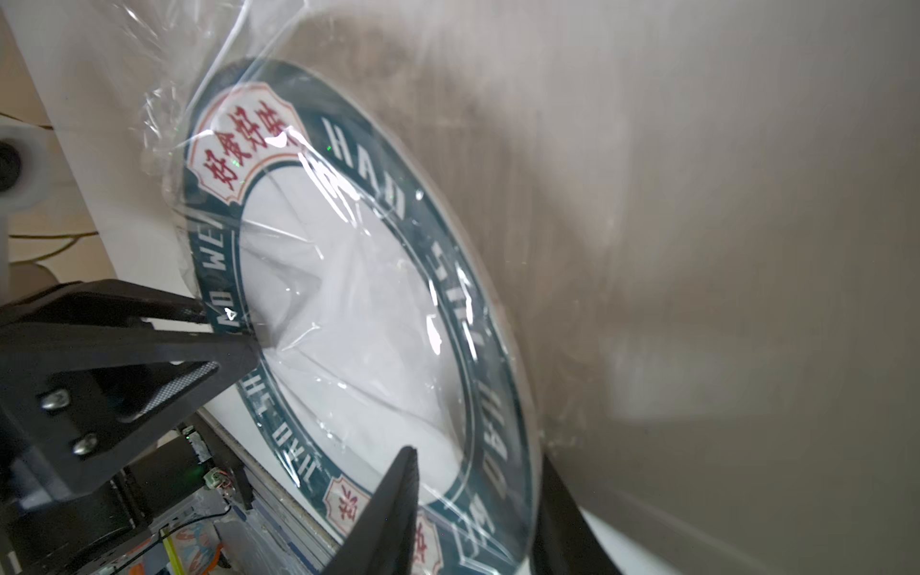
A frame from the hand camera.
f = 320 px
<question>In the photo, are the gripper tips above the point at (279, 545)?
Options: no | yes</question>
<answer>yes</answer>
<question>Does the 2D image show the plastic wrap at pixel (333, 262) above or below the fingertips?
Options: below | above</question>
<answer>above</answer>
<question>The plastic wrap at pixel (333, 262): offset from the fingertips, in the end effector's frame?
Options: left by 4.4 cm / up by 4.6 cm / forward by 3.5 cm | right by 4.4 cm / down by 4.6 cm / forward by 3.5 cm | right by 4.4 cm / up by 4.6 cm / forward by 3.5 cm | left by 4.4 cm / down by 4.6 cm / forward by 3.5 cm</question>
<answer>left by 4.4 cm / up by 4.6 cm / forward by 3.5 cm</answer>
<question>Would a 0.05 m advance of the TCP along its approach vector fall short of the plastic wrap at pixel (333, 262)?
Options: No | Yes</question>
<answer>No</answer>
